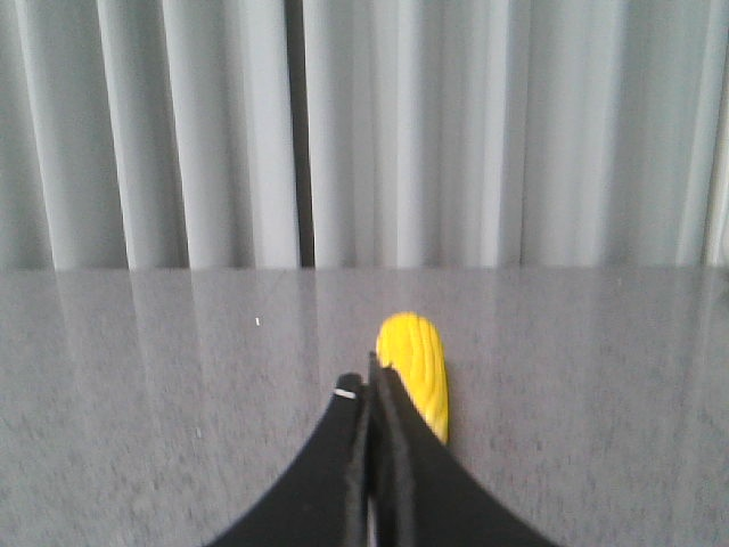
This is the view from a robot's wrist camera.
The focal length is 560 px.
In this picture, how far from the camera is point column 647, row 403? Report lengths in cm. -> approx. 39.7 centimeters
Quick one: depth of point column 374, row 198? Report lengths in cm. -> approx. 75.4 centimeters
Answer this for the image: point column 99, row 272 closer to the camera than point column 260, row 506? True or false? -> false
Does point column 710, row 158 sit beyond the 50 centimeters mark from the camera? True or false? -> true
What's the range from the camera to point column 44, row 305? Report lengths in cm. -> approx. 64.3 centimeters
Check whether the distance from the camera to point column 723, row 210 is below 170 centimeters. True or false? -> true
